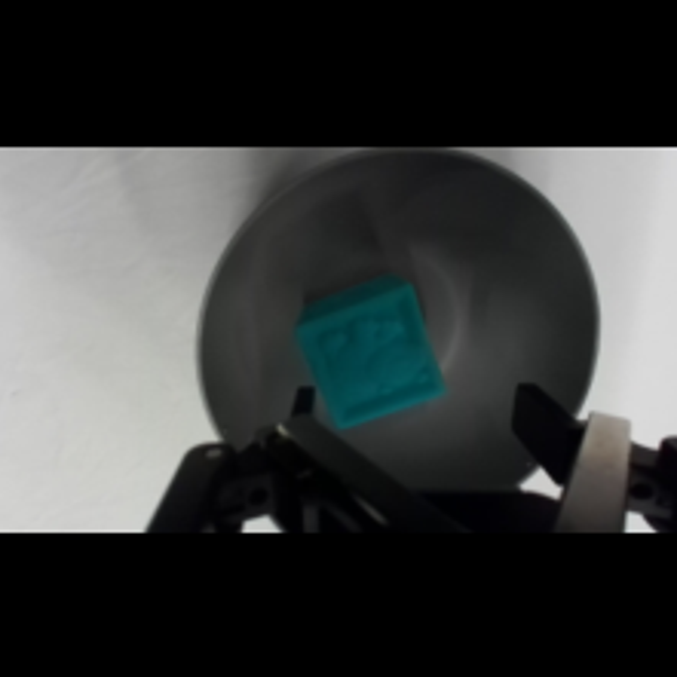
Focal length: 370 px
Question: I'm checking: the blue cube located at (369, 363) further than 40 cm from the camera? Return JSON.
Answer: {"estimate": false}

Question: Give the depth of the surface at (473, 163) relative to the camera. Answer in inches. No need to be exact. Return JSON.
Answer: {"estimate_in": 6}

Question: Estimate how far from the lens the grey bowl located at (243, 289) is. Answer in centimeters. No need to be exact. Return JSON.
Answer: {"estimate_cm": 18}

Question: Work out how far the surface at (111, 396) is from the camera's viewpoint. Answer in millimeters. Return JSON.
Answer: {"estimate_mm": 222}

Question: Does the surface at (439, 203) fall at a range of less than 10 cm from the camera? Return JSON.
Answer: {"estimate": false}

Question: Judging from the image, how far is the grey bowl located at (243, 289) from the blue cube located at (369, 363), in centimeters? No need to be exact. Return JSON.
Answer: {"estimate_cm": 7}

